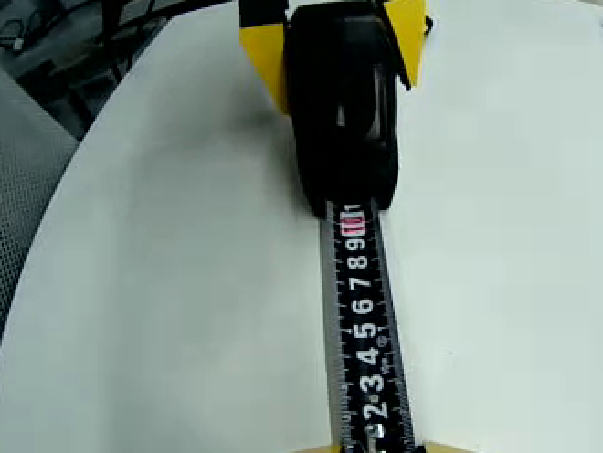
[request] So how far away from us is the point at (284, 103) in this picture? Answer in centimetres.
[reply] 18.4
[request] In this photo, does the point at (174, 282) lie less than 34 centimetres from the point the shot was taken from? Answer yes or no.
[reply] Yes.
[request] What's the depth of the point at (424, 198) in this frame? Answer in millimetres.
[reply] 184
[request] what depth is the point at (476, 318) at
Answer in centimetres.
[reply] 14.1
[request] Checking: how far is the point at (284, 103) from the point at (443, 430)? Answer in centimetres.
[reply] 15.9
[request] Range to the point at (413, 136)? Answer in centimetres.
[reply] 21.6
